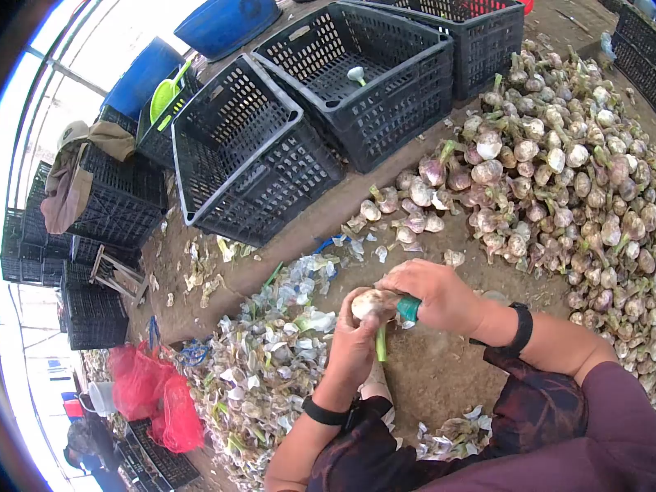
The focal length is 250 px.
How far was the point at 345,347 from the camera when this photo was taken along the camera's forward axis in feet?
0.995

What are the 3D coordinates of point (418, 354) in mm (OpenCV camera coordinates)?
(220, 271, 555)

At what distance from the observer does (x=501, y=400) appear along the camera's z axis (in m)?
0.254

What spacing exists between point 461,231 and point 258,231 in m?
0.498

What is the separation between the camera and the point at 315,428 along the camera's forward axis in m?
0.265

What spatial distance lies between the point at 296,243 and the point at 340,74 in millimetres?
517

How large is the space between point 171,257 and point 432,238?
2.770ft

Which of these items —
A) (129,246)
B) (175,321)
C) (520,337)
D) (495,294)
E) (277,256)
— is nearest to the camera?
(520,337)

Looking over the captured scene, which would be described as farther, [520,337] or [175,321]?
[175,321]

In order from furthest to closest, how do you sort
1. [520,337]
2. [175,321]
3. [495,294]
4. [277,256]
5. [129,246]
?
[129,246] > [175,321] > [277,256] > [495,294] > [520,337]

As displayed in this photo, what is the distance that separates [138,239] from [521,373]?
124.5 cm

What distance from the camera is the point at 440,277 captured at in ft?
0.806

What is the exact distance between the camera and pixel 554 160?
33.4cm

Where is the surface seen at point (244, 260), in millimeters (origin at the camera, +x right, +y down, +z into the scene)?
(-218, 37, 635)

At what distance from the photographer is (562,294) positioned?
0.431 metres

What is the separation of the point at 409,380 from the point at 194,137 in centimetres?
91.7

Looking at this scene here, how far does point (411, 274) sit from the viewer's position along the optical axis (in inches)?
10.29

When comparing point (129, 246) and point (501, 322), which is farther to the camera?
point (129, 246)

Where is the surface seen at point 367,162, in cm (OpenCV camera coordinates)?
(8.2, -18.2, 52.1)

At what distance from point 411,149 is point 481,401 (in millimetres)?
676

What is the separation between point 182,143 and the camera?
22.61 inches

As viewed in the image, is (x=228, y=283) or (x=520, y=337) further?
(x=228, y=283)

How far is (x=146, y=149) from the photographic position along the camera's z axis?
0.699 meters
